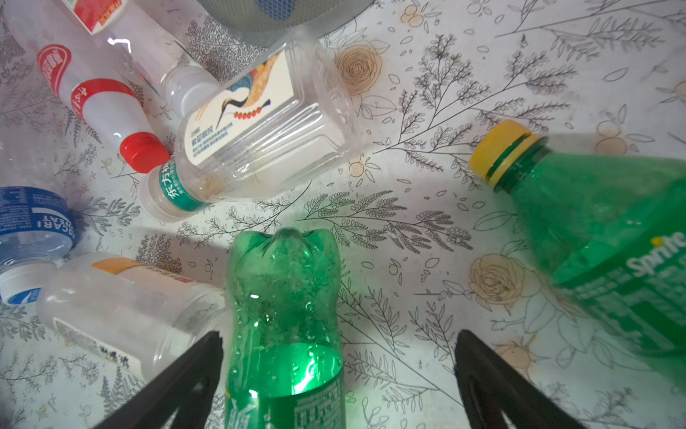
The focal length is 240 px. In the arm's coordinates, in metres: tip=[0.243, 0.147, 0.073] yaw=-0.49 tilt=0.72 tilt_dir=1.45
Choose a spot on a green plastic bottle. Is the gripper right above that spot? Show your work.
Green plastic bottle: at (601, 207)
Going straight down, the gripper lands at: (366, 312)
Offset right in the image ≈ 0.099 m
Offset up in the image ≈ 0.047 m
Image right, in the arm's axes = (cos(yaw), sin(yaw)) = (cos(-0.49), sin(-0.49)) = (0.882, -0.471)
Image up, in the arm's axes = (-sin(yaw), cos(yaw)) = (0.471, 0.882)
Move = offset right * image right + offset up * image up = 0.099 * (0.882, -0.471) + 0.047 * (0.471, 0.882) = (0.109, -0.005) m
New position = tip + move = (0.243, 0.147) + (0.109, -0.005) = (0.352, 0.142) m
Distance to move = sqrt(0.109^2 + (-0.005)^2) = 0.109 m
Lined up (within 0.02 m)? 0.109 >= 0.02, so no
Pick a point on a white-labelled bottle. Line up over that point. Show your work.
White-labelled bottle: at (82, 78)
Going straight down, the gripper lands at: (366, 312)
Offset right in the image ≈ -0.225 m
Offset up in the image ≈ 0.173 m
Image right, in the arm's axes = (cos(yaw), sin(yaw)) = (cos(-0.49), sin(-0.49)) = (0.882, -0.471)
Image up, in the arm's axes = (-sin(yaw), cos(yaw)) = (0.471, 0.882)
Move = offset right * image right + offset up * image up = -0.225 * (0.882, -0.471) + 0.173 * (0.471, 0.882) = (-0.117, 0.259) m
New position = tip + move = (0.243, 0.147) + (-0.117, 0.259) = (0.126, 0.406) m
Distance to move = sqrt((-0.117)^2 + 0.259^2) = 0.284 m
Lined up to begin with (within 0.02 m)? 0.284 >= 0.02, so no
